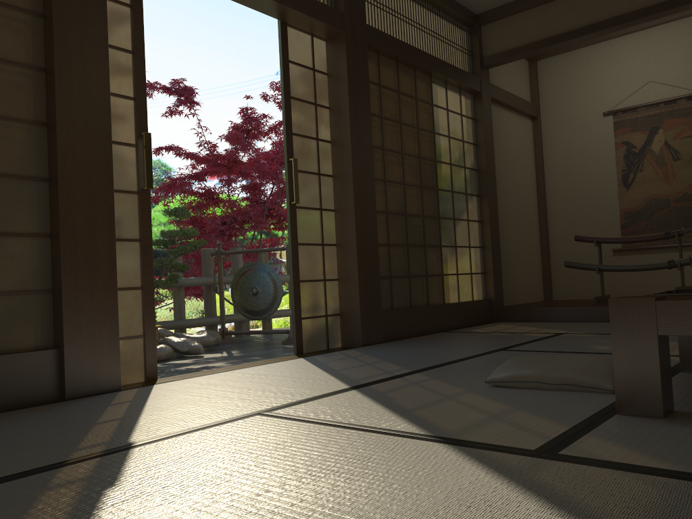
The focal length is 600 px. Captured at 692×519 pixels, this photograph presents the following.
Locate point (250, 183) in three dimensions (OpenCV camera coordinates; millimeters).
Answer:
(-1355, -1077, 8489)

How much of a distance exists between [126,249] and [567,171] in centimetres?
519

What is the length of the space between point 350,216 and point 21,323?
225 centimetres

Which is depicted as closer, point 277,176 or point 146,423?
point 146,423

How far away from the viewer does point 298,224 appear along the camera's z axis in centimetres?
405

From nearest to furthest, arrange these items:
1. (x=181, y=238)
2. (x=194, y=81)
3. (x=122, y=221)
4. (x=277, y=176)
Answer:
(x=122, y=221), (x=181, y=238), (x=277, y=176), (x=194, y=81)

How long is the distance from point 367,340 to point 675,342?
1.90 meters

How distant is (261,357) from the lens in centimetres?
473

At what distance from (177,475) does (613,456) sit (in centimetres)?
103

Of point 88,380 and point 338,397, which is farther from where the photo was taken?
point 88,380

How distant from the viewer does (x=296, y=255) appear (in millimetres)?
3994

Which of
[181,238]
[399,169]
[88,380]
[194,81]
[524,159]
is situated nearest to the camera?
[88,380]

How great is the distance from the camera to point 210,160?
312 inches

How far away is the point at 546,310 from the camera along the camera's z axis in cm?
542

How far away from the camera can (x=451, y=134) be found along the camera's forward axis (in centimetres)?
548

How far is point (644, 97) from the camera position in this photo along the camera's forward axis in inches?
244

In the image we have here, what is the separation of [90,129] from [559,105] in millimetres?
5487

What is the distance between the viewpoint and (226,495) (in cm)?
127

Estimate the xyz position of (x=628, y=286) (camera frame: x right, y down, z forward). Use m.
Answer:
(2.96, 0.29, 6.29)

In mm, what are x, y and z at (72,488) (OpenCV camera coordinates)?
(-627, 526, 1375)

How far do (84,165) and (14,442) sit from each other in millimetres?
1331

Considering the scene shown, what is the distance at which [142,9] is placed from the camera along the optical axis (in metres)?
3.23

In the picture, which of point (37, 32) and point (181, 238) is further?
point (181, 238)
